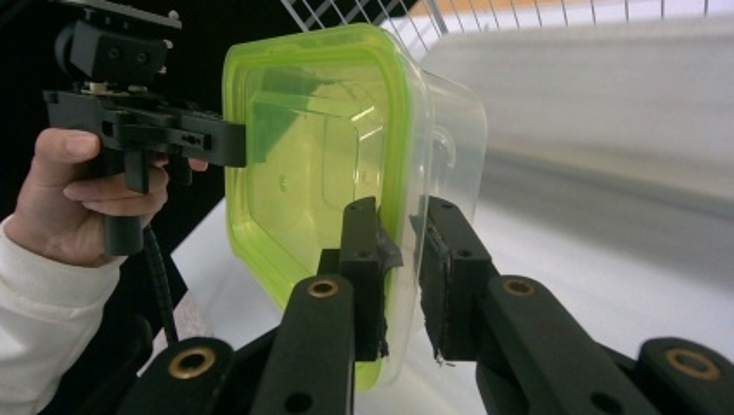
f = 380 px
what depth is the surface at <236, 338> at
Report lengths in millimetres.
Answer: approx. 360 millimetres
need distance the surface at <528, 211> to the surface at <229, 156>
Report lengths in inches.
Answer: approx. 8.2 inches
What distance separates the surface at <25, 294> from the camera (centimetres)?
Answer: approx. 28.7 centimetres
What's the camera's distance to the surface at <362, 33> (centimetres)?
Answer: approx. 9.7 centimetres
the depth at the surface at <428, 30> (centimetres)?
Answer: approx. 48.6 centimetres
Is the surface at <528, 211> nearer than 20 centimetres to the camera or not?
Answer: no
